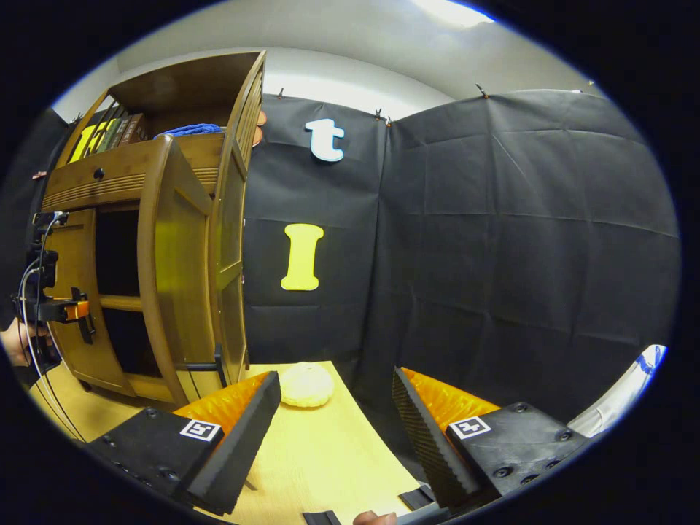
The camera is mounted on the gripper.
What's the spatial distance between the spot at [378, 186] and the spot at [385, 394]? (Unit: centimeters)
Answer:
Estimated: 120 centimeters.
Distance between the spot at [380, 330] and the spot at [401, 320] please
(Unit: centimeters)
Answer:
approx 15 centimeters
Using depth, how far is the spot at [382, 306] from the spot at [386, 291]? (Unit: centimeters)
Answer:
Just about 9 centimeters.
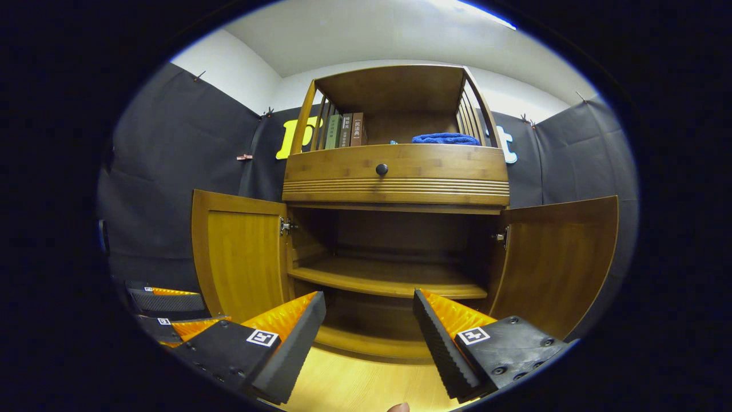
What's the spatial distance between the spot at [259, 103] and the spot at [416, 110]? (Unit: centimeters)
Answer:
Estimated: 111 centimeters.
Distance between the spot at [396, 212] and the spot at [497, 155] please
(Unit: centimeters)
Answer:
approx 50 centimeters
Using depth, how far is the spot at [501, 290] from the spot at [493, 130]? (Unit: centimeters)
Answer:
Just about 42 centimeters.
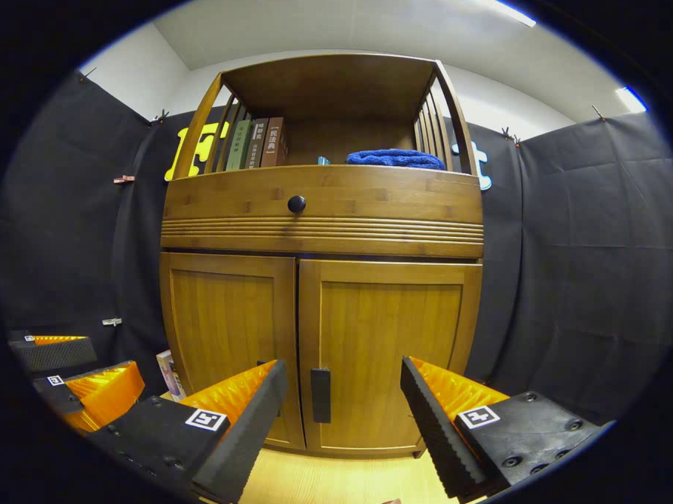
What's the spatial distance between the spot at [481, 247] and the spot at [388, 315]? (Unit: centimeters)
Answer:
Estimated: 18 centimeters.
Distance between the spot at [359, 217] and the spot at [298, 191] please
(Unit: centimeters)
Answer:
approx 10 centimeters
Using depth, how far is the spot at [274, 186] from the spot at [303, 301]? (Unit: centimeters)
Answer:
Just about 20 centimeters.
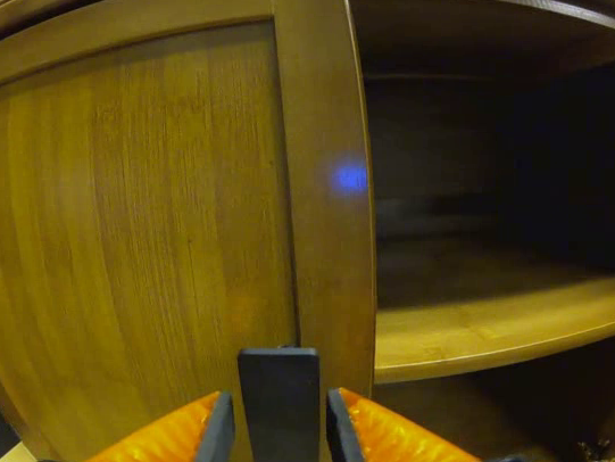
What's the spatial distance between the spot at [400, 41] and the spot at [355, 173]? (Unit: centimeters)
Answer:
Estimated: 21 centimeters.
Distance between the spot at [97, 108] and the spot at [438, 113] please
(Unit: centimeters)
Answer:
approx 48 centimeters
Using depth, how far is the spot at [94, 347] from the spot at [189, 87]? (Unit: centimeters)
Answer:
Just about 16 centimeters.
